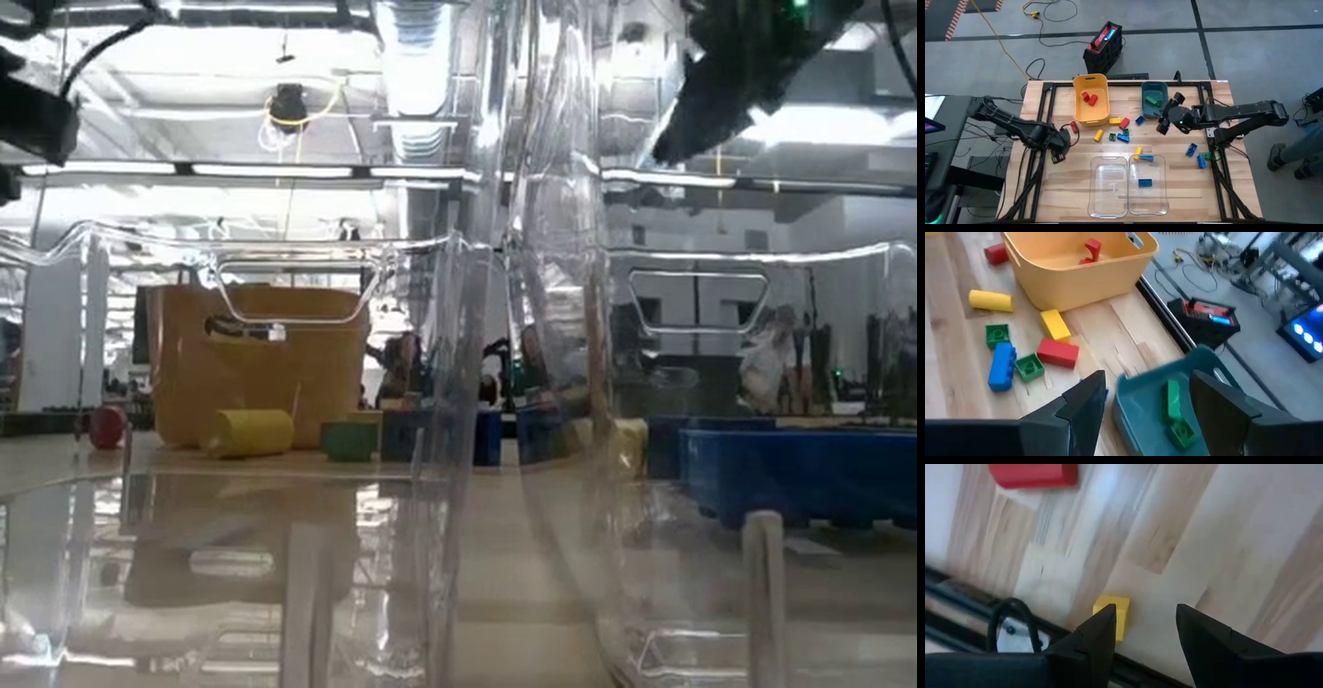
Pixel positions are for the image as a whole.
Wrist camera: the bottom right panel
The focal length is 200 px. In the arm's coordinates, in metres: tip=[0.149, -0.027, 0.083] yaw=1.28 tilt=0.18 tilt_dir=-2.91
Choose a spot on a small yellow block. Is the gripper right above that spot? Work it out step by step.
Small yellow block: at (1121, 613)
Where the gripper would land: (1145, 578)
Error right in the picture ≈ -0.020 m
Error up in the picture ≈ -0.026 m
Picture right, in the arm's axes = (cos(yaw), sin(yaw)) = (cos(1.28), sin(1.28)) = (0.287, 0.958)
Picture up, in the arm's axes = (-sin(yaw), cos(yaw)) = (-0.958, 0.287)
Move = error right × picture right + error up × picture up = -0.020 × (0.287, 0.958) + (-0.026) × (-0.958, 0.287) = (0.019, -0.027) m
New position = tip + move = (0.149, -0.027) + (0.019, -0.027) = (0.168, -0.054) m
Length of the move = √(0.019² + (-0.027)²) = 0.033 m
Lined up (within 0.02 m)? 0.033 ≥ 0.02, so no
